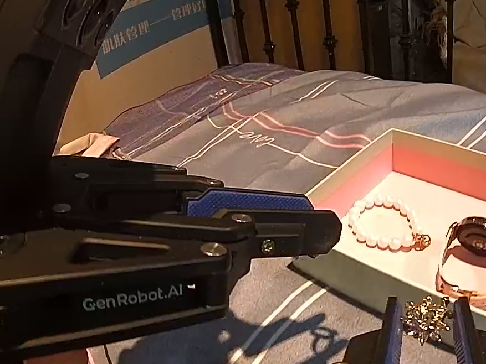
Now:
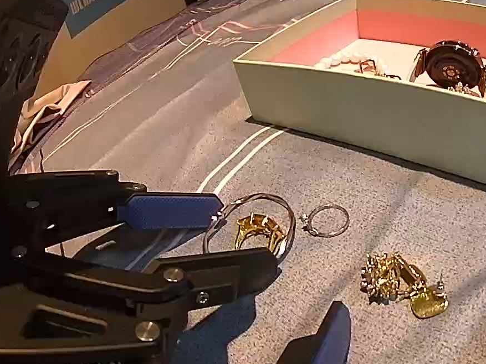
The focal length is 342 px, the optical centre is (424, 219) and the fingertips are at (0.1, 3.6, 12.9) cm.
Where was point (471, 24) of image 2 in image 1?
out of view
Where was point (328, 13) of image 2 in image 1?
[365, 154]
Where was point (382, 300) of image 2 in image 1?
out of view
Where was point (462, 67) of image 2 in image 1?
out of view
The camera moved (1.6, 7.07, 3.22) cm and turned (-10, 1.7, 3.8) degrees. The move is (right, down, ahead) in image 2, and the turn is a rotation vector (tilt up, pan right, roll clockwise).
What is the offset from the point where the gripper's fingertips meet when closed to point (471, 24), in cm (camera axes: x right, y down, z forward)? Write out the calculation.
Same point in image 1: out of view, so can't triangulate
Depth by eye ≈ 24.3 cm
Right of the camera ≈ 3.9 cm
Down from the camera ≈ -15.8 cm
Offset = (right, down, depth) − fingertips = (3.9, -15.8, 24.3) − (0.1, 3.6, 12.9) = (3.8, -19.4, 11.4) cm
Between the fingers? no
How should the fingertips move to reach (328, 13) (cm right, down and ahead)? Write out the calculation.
Same point in image 1: (365, 154)
Lens distortion: too large to triangulate
Depth by eye ≈ 23.9 cm
Right of the camera ≈ -8.0 cm
Down from the camera ≈ -17.2 cm
Offset = (right, down, depth) − fingertips = (-8.0, -17.2, 23.9) − (0.1, 3.6, 12.9) = (-8.1, -20.8, 11.0) cm
Between the fingers? no
